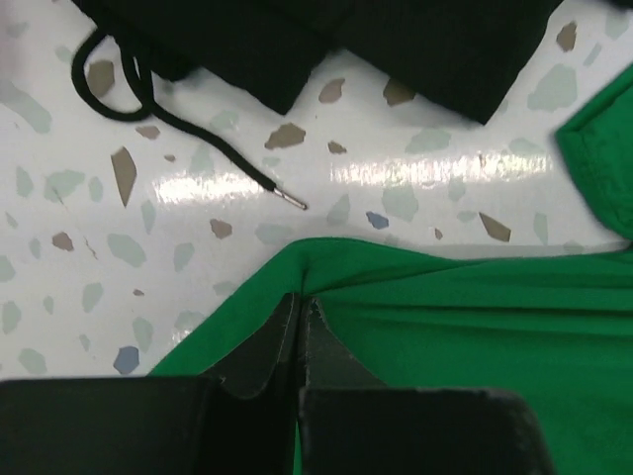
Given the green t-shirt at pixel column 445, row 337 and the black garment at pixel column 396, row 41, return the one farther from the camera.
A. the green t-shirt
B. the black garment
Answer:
A.
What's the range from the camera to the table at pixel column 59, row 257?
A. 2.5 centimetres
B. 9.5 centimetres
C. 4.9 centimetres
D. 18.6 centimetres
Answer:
D.
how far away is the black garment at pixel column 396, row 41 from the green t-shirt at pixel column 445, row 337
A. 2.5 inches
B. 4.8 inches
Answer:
B.
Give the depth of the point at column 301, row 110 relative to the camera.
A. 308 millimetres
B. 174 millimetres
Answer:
B.
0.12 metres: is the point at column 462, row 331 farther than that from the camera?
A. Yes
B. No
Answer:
A.
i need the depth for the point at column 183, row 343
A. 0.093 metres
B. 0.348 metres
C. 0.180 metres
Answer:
C.
